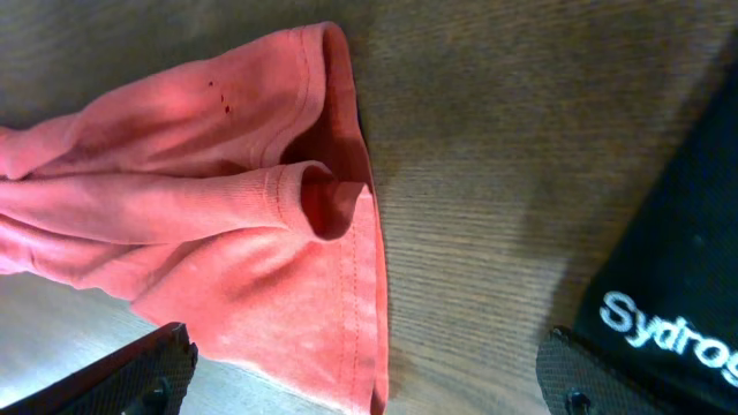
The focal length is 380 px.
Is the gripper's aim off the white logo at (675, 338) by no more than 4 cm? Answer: No
